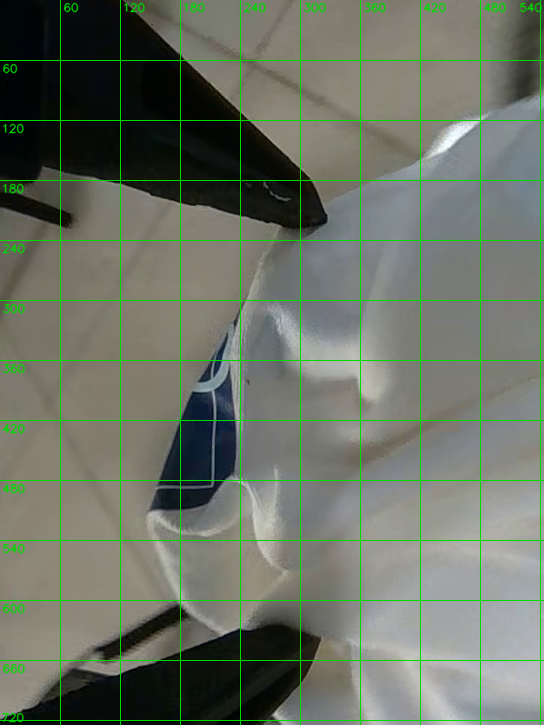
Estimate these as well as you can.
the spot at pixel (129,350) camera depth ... 80.1 cm
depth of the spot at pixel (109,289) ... 84.1 cm
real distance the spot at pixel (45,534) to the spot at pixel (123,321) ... 34.9 cm
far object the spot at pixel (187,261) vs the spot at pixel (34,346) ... The spot at pixel (34,346)
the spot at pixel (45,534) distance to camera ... 85.8 cm
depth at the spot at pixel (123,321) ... 81.5 cm
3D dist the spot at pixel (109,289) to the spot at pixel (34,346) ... 19.1 cm
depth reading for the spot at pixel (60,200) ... 93.7 cm
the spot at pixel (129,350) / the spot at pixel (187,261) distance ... 15.3 cm
